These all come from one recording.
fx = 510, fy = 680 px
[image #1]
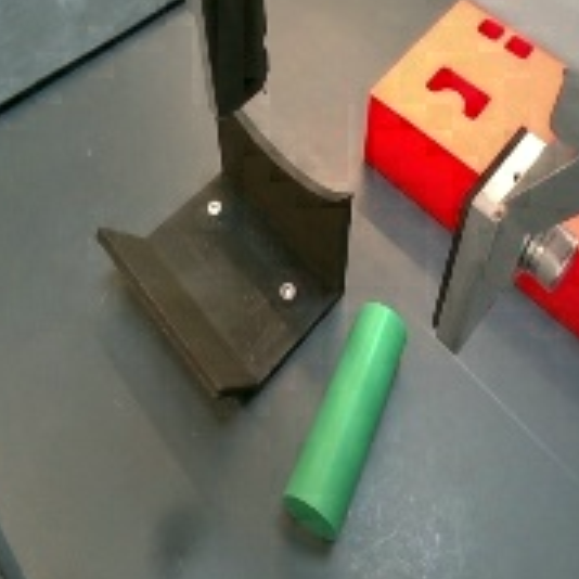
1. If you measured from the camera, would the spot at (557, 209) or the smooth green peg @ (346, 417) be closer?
The spot at (557, 209)
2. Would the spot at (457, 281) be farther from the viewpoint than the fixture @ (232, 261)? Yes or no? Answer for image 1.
No
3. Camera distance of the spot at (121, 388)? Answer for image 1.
315 mm
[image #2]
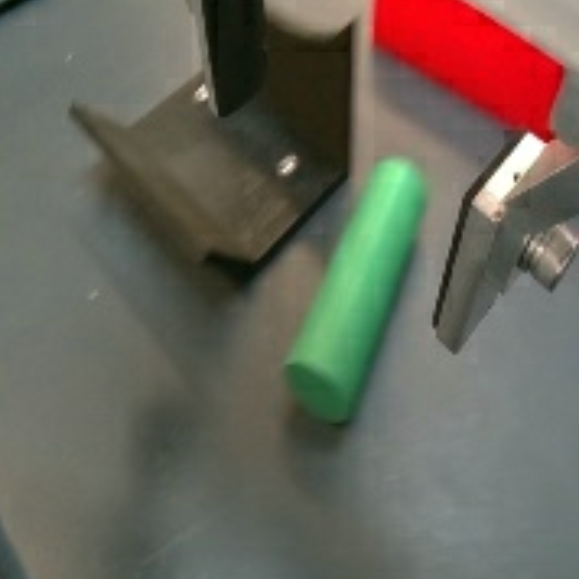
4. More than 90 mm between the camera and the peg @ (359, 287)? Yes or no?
Yes
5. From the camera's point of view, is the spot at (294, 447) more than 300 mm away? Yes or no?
No
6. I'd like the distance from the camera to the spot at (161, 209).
245 mm
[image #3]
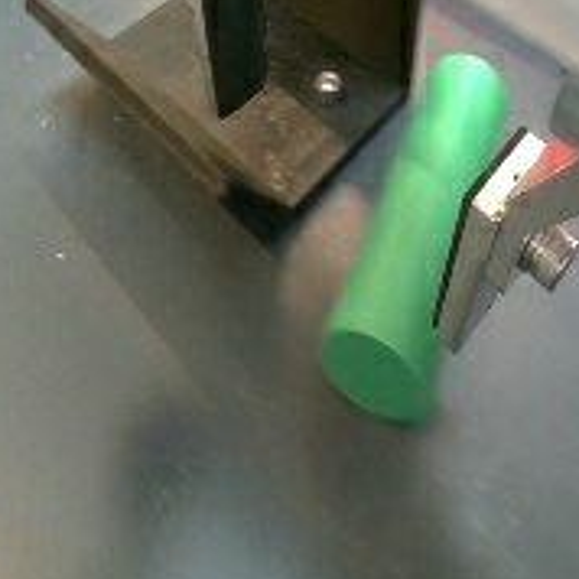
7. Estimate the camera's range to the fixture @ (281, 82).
218 mm
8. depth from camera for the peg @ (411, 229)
147 mm
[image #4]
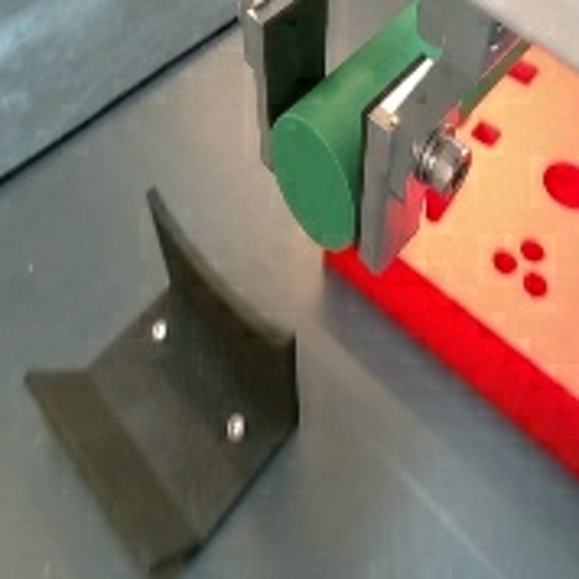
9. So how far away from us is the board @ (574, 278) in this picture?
294 mm
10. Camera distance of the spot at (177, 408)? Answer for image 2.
236 mm
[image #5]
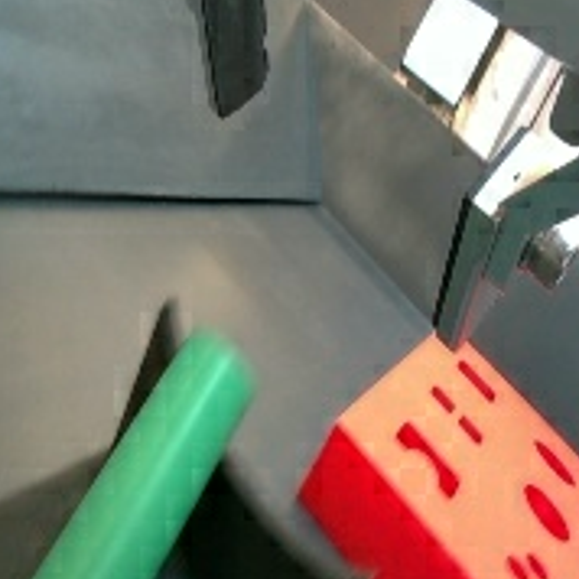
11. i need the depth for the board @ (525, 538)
298 mm
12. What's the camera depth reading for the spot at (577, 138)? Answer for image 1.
86 mm
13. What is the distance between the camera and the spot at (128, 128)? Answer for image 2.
318 mm
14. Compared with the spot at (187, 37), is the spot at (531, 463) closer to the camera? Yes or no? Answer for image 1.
Yes
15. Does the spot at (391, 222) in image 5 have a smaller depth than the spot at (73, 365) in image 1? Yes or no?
No
